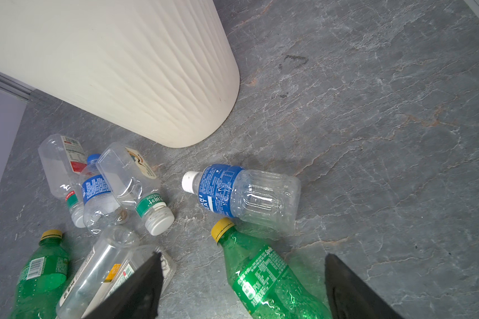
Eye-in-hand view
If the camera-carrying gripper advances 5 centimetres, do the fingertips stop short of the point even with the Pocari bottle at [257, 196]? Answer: yes
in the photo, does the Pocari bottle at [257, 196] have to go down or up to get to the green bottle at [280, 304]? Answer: down
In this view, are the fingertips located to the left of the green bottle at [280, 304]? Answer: yes
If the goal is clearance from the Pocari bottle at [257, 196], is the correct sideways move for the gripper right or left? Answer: left
